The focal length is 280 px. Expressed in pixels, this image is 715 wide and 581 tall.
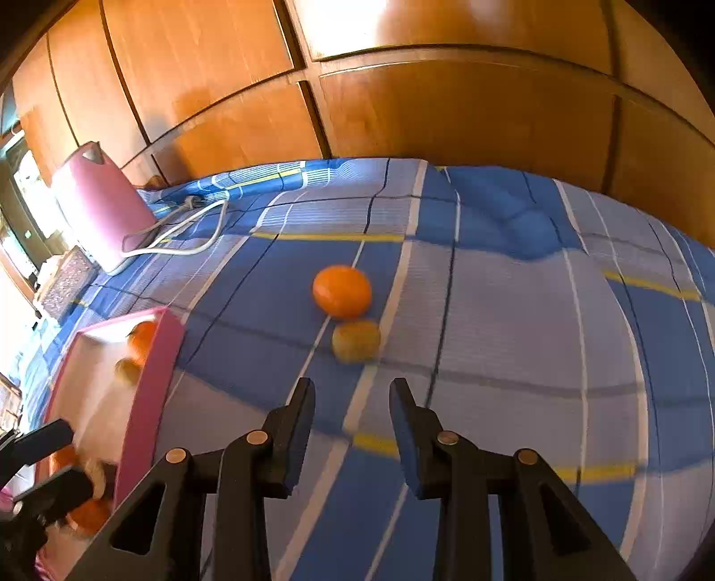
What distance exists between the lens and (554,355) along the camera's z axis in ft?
0.422

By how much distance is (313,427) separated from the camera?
0.140 m

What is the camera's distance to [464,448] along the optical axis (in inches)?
2.70

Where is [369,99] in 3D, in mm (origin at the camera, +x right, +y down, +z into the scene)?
(22, -253, 256)

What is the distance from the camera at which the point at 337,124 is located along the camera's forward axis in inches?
11.56

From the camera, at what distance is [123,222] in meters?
0.321

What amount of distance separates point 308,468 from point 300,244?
0.621 feet

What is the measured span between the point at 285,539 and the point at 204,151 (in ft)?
1.696

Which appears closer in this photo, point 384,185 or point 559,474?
point 559,474

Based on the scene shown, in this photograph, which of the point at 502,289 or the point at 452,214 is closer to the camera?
the point at 502,289

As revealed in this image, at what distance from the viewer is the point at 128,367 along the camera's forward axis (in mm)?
166

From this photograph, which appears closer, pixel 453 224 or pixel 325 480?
pixel 325 480

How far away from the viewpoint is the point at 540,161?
0.774 ft

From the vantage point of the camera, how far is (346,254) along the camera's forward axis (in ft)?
0.731

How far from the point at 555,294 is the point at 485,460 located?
142mm

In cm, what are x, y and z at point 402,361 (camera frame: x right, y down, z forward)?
(3.0, 2.8, 15.5)

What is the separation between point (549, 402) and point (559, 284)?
8.6 centimetres
